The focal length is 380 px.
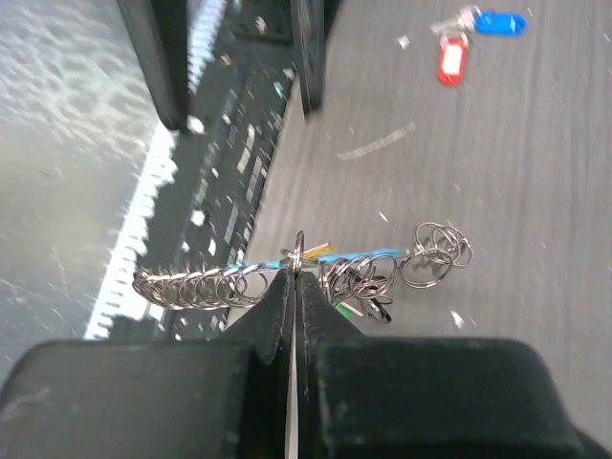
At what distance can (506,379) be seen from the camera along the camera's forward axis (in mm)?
33

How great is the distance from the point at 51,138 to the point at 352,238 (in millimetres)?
346

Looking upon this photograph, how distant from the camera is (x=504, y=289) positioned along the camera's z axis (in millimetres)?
312

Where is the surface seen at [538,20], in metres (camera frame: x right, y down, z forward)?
(0.236, -0.212, 0.369)

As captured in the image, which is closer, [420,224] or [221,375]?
[221,375]

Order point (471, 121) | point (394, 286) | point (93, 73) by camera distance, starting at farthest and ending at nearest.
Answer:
point (93, 73), point (471, 121), point (394, 286)

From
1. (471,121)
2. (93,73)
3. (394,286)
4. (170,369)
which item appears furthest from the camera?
(93,73)

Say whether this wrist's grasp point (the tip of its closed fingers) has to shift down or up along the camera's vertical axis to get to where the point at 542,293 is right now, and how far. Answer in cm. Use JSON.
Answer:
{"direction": "down", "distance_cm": 3.1}

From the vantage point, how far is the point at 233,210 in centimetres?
36.1

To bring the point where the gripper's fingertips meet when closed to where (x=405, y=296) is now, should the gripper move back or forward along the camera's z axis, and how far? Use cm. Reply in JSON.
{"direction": "forward", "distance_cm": 17.1}

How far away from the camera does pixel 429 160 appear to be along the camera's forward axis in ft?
1.142

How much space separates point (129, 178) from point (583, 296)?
0.427m

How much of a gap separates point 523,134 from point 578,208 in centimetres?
8.1

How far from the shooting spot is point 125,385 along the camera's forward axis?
0.106ft

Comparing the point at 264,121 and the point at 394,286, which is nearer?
the point at 394,286

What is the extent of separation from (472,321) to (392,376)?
1.026 ft

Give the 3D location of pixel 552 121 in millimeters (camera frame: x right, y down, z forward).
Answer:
(231, -103, 341)

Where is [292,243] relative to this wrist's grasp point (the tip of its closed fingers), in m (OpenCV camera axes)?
(-0.006, -0.009, 0.196)

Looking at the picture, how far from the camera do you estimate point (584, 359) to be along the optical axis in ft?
0.954

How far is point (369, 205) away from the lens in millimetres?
345

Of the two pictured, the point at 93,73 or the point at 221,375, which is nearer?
the point at 221,375

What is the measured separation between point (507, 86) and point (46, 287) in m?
0.487

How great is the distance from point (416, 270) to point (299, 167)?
0.144 m

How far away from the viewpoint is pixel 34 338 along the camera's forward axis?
0.353 metres

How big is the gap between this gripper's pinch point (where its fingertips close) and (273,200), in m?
0.217

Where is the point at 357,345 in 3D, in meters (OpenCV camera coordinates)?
(0.005, 0.010, 0.035)

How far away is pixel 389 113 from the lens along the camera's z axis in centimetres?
36.5
